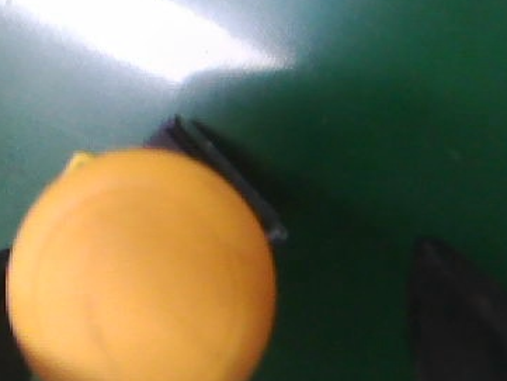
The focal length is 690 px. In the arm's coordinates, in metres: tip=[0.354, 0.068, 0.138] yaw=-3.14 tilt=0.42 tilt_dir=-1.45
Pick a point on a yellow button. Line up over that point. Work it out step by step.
Yellow button: pixel (142, 273)
Where the gripper would land: (232, 298)
Offset right in the picture ≈ -0.010 m
Offset up in the picture ≈ 0.011 m
Picture right, in the arm's axes = (cos(yaw), sin(yaw)) = (cos(-3.14), sin(-3.14)) = (-1.000, -0.002)
Picture up, in the arm's axes = (-sin(yaw), cos(yaw)) = (0.002, -1.000)
Move = offset right × picture right + offset up × picture up = -0.010 × (-1.000, -0.002) + 0.011 × (0.002, -1.000) = (0.010, -0.011) m
Target = tip + move = (0.354, 0.068) + (0.010, -0.011) = (0.364, 0.057) m
Distance to move = √(0.010² + (-0.011)²) = 0.015 m
Lined up to begin with (within 0.02 m)? 0.015 < 0.02, so yes
